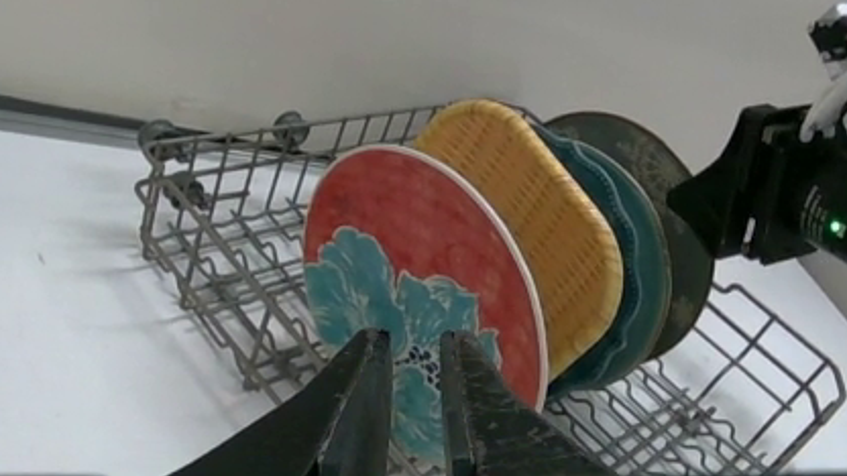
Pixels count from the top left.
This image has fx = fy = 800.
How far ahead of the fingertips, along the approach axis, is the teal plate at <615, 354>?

213 millimeters

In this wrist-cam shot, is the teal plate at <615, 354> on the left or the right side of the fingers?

right

